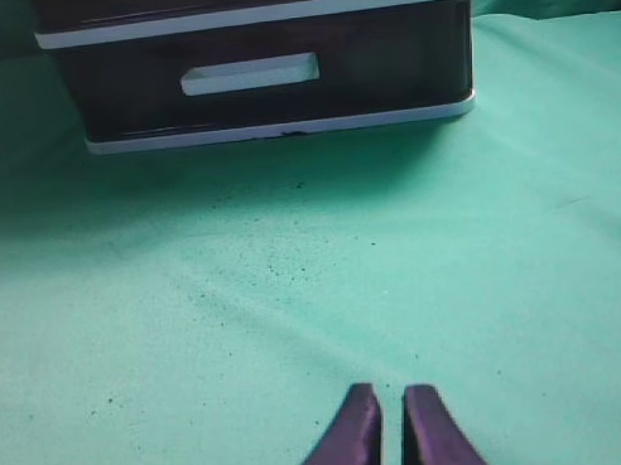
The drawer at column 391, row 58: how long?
Approximately 32.1 cm
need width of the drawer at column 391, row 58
Approximately 7.8 cm
